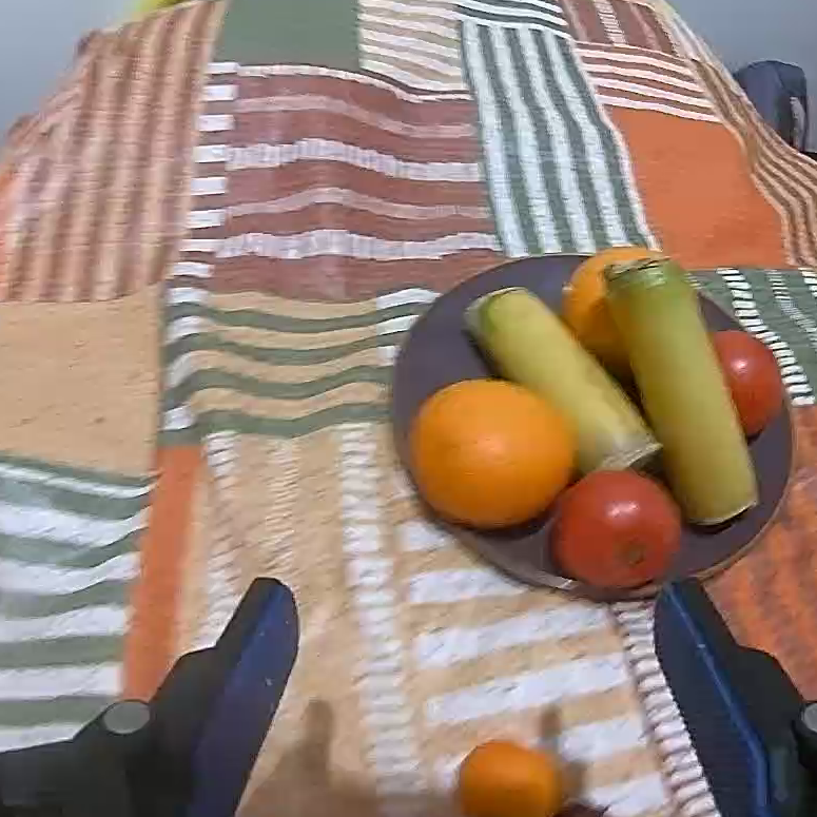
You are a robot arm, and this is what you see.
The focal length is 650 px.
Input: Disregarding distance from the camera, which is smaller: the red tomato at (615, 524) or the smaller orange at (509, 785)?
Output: the smaller orange
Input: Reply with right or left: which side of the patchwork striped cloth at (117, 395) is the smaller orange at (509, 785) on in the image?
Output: right
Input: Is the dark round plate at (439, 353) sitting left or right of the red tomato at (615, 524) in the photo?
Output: left
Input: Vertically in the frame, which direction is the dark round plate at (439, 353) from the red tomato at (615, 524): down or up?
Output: up
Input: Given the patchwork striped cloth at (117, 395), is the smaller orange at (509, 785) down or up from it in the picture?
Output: down
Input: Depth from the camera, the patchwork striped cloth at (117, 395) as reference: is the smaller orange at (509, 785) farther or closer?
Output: closer
